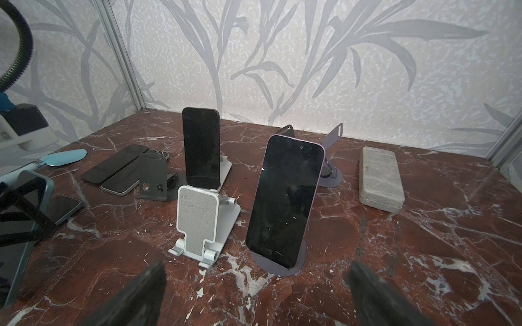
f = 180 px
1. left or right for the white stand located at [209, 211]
left
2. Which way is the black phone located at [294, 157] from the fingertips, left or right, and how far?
4.5 cm right
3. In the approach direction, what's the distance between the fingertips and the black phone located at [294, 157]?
13.7 cm
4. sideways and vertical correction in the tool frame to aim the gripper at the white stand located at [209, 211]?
6.4 cm left; 7.6 cm down
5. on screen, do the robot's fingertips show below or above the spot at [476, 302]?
above
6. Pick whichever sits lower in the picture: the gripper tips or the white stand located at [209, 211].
the gripper tips
